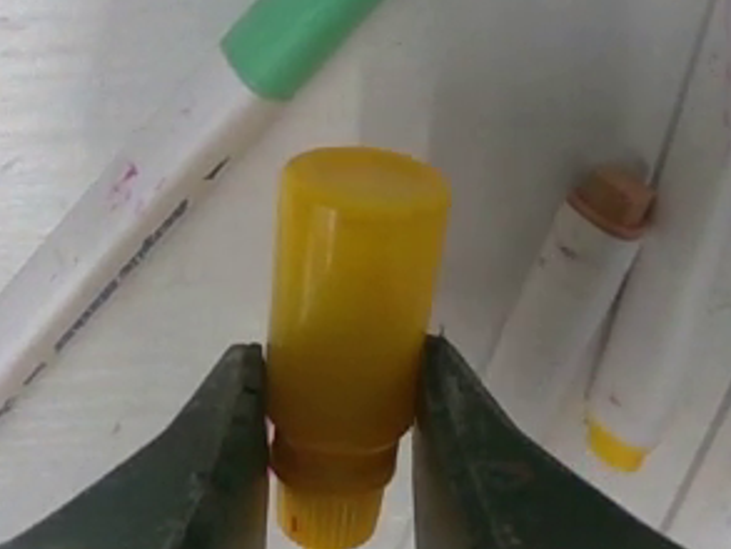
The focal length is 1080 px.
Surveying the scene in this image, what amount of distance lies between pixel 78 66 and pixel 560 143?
0.235 feet

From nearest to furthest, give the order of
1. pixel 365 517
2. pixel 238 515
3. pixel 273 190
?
pixel 238 515
pixel 365 517
pixel 273 190

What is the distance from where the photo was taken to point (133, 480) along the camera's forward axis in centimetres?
9.4

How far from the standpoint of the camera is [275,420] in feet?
0.454

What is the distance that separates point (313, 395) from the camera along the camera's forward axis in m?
0.133

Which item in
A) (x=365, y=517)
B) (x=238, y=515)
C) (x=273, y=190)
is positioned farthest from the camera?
(x=273, y=190)

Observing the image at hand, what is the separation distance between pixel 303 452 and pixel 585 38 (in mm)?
71

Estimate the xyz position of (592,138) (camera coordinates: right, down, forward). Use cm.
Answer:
(3.4, -2.0, 16.1)

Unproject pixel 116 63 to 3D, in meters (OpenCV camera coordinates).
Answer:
(-0.036, -0.030, 0.154)

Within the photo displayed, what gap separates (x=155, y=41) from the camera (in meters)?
0.152

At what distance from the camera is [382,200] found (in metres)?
0.122

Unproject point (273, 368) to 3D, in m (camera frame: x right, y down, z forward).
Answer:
(-0.012, 0.012, 0.136)

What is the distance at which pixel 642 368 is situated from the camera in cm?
16.9

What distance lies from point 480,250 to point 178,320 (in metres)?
0.049

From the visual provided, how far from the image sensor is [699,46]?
0.153m

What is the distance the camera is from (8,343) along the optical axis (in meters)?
0.165

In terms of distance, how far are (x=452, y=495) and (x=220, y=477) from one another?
0.067ft

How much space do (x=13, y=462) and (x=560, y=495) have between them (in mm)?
121

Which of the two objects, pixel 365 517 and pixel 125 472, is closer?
pixel 125 472

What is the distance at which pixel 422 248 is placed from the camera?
126 millimetres

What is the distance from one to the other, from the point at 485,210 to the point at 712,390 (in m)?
0.051

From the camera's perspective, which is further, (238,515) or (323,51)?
(323,51)
